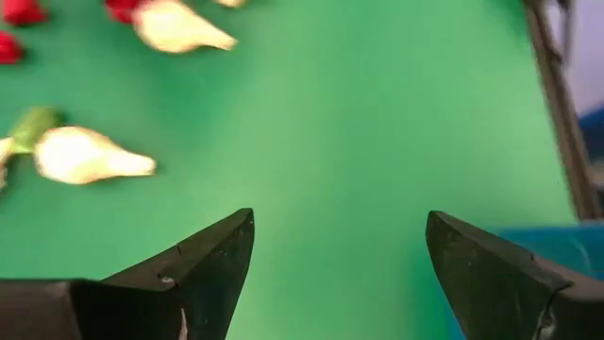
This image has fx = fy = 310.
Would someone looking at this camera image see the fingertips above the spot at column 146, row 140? no
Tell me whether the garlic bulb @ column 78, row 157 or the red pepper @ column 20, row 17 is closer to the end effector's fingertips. the garlic bulb
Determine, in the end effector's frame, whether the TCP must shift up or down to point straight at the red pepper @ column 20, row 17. up
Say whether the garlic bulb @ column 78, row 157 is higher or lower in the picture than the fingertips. higher
